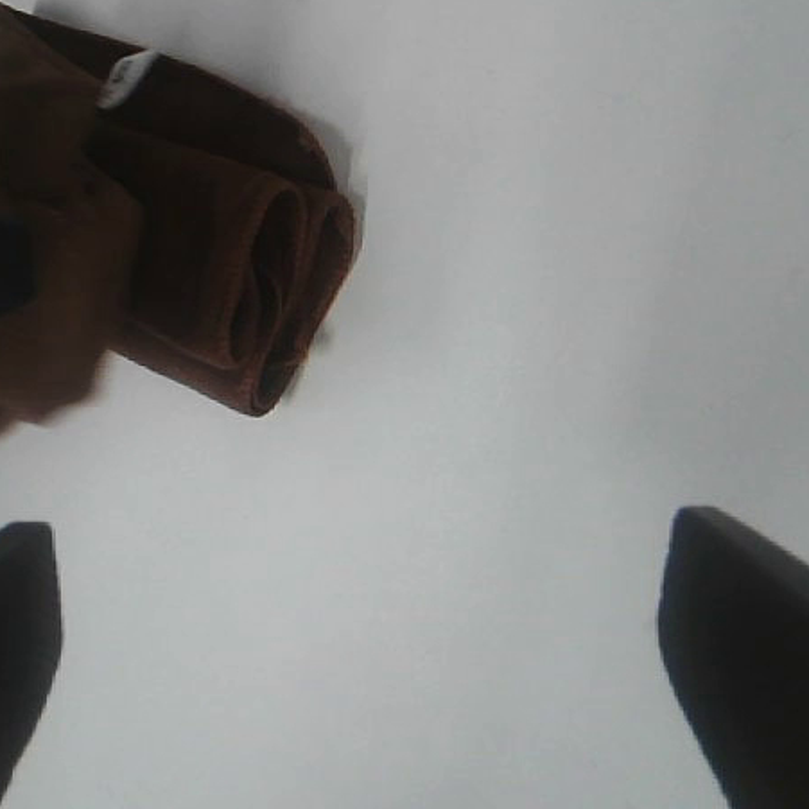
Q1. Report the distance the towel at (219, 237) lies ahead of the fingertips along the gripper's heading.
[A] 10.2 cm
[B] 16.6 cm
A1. [B] 16.6 cm

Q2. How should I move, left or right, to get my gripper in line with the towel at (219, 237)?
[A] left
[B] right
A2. [A] left

